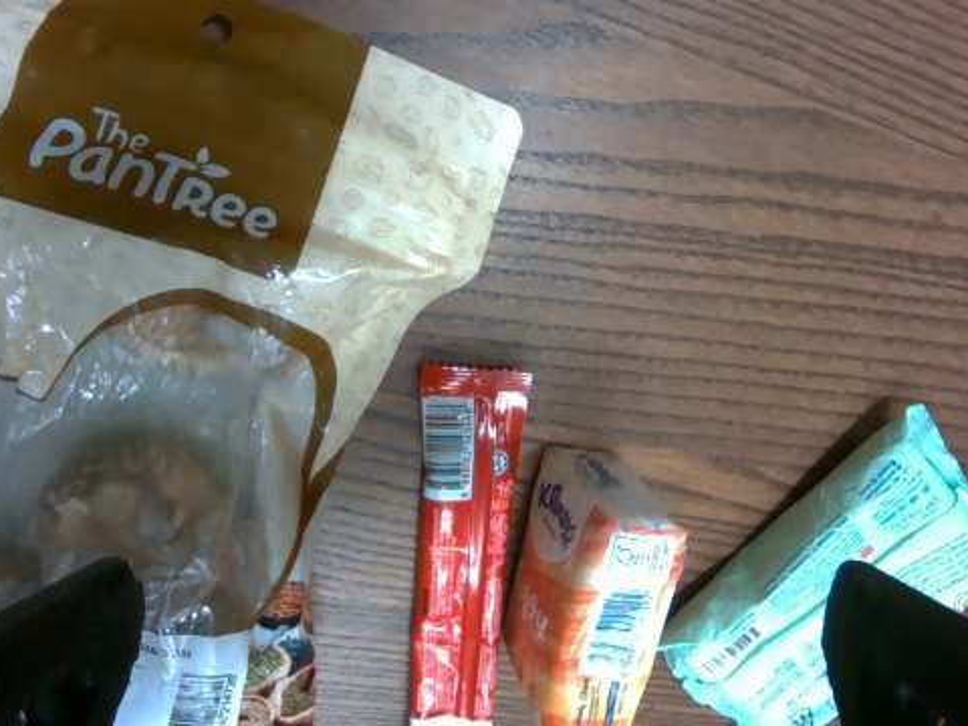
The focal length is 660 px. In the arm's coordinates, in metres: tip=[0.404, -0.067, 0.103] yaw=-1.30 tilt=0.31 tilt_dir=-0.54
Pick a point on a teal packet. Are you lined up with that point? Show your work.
Teal packet: at (892, 515)
Going straight down, the gripper lands at: (389, 390)
Error right in the picture ≈ 0.169 m
Error up in the picture ≈ -0.047 m
Picture right, in the arm's axes = (cos(yaw), sin(yaw)) = (cos(-1.30), sin(-1.30)) = (0.267, -0.964)
Picture up, in the arm's axes = (-sin(yaw), cos(yaw)) = (0.964, 0.267)
Move = error right × picture right + error up × picture up = 0.169 × (0.267, -0.964) + (-0.047) × (0.964, 0.267) = (0.000, -0.175) m
Target = tip + move = (0.404, -0.067) + (0.000, -0.175) = (0.404, -0.242) m
Length of the move = √(0.000² + (-0.175)²) = 0.175 m
Lined up (within 0.02 m)? 0.175 ≥ 0.02, so no
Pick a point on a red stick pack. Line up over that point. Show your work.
Red stick pack: at (470, 396)
Going straight down, the gripper lands at: (389, 390)
Error right in the picture ≈ 0.023 m
Error up in the picture ≈ -0.001 m
Picture right, in the arm's axes = (cos(yaw), sin(yaw)) = (cos(-1.30), sin(-1.30)) = (0.267, -0.964)
Picture up, in the arm's axes = (-sin(yaw), cos(yaw)) = (0.964, 0.267)
Move = error right × picture right + error up × picture up = 0.023 × (0.267, -0.964) + (-0.001) × (0.964, 0.267) = (0.005, -0.022) m
Target = tip + move = (0.404, -0.067) + (0.005, -0.022) = (0.409, -0.089) m
Length of the move = √(0.005² + (-0.022)²) = 0.023 m
Lined up before moving (within 0.02 m)? 0.023 ≥ 0.02, so no
